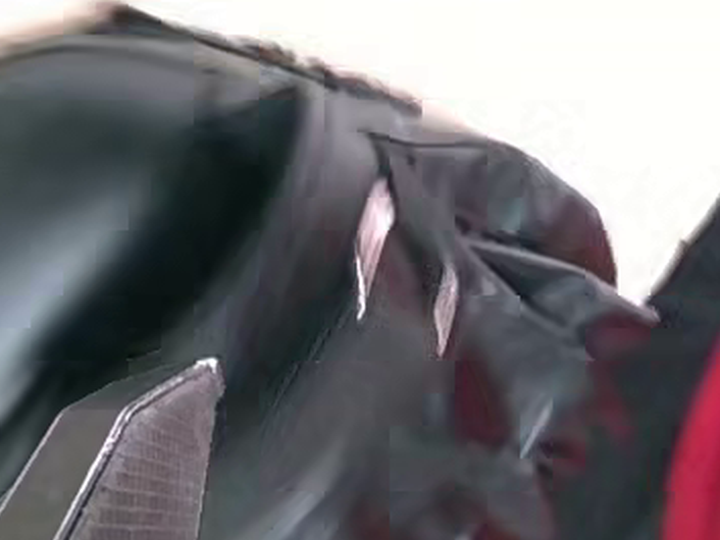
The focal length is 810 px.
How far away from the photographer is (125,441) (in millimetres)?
75

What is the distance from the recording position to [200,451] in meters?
0.10

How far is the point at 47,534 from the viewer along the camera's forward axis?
2.47 inches

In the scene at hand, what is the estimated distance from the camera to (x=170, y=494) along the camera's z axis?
0.09 meters
